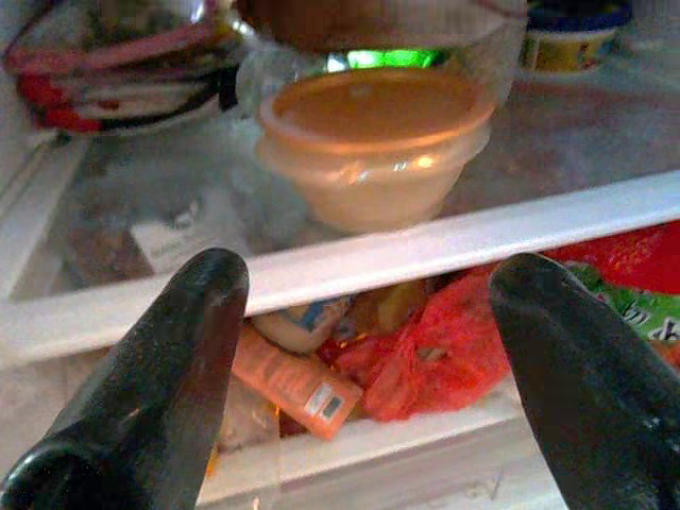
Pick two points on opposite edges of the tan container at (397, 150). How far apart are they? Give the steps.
True size: about 12.4 cm
Edges: (257, 150), (479, 150)
Size in the image = 479 - 257 = 222 px
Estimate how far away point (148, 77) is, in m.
0.339
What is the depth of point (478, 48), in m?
0.357
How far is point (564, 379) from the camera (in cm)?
7.2
